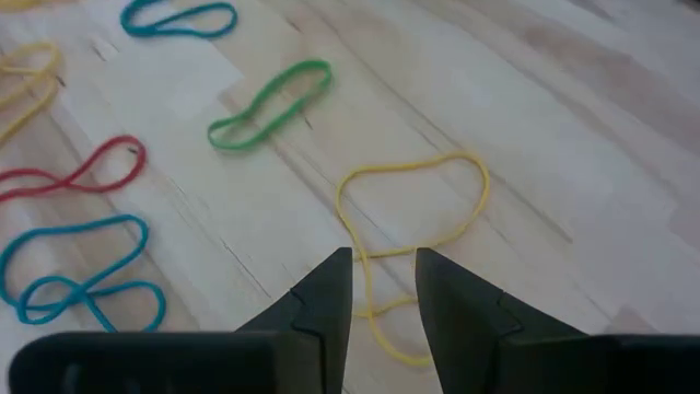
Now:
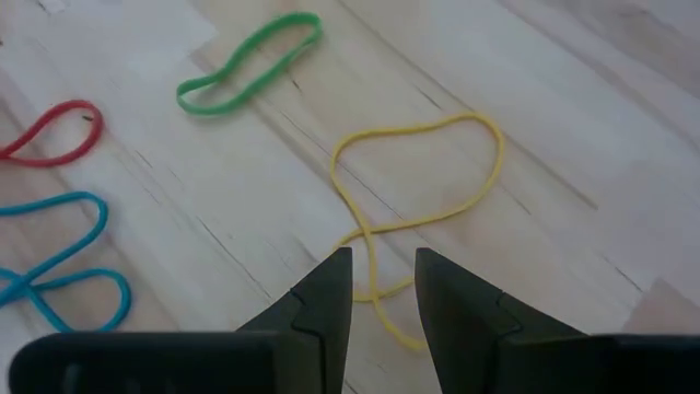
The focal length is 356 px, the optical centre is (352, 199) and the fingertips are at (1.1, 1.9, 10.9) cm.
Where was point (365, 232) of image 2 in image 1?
[363, 256]
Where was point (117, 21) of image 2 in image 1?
[159, 66]
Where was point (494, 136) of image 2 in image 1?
[482, 173]
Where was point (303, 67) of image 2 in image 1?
[315, 108]
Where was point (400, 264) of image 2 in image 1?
[393, 284]
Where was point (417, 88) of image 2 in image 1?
[415, 128]
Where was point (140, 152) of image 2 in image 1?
[175, 181]
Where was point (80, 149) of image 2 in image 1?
[126, 177]
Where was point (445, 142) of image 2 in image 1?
[437, 179]
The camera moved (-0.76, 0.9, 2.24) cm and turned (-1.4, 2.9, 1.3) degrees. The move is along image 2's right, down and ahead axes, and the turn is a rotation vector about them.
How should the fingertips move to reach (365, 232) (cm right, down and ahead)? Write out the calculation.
In image 1: (363, 256)
Lens distortion: small
Corrected for the turn = (363, 256) rotated by (1.4, -2.9, -1.3) degrees = (346, 247)
Shift in x = 346 − 365 = -19 px
Pixels from centre = 346 − 352 = -6 px
Depth = (focal length × move right − pixels from centre × move ahead) ÷ shift = (356 × (-0.76) − (-6) × 2.24) ÷ (-19) = (-270.56 − (-13.44)) ÷ (-19) = -257.12 ÷ (-19) = 13.5 cm
Right of the camera = (x − centre x) × depth ÷ focal length = (365 − 352) × 13.5 ÷ 356 = 0.5 cm
Down from the camera = (y − centre y) × depth ÷ focal length = (232 − 199) × 13.5 ÷ 356 = 1.3 cm
Offset = (right, down, depth) − fingertips = (0.5, 1.3, 13.5) − (1.1, 1.9, 10.9) = (-0.6, -0.6, 2.6) cm
Between the fingers? no
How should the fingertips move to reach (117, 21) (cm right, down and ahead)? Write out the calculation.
In image 1: (159, 66)
Lens distortion: small
Corrected for the turn = (159, 66) rotated by (1.4, -2.9, -1.3) degrees = (130, 57)
Shift in y = 57 − 21 = 36 px
Pixels from centre = 57 − 199 = -142 px
Depth = (focal length × move down − pixels from centre × move ahead) ÷ shift = (356 × 0.9 − (-142) × 2.24) ÷ 36 = (320.4 − (-318.08)) ÷ 36 = 638.48 ÷ 36 = 17.7 cm
Right of the camera ≈ -11.9 cm
Down from the camera ≈ -9.0 cm
Offset = (right, down, depth) − fingertips = (-11.9, -9.0, 17.7) − (1.1, 1.9, 10.9) = (-13.0, -10.9, 6.8) cm
Between the fingers? no
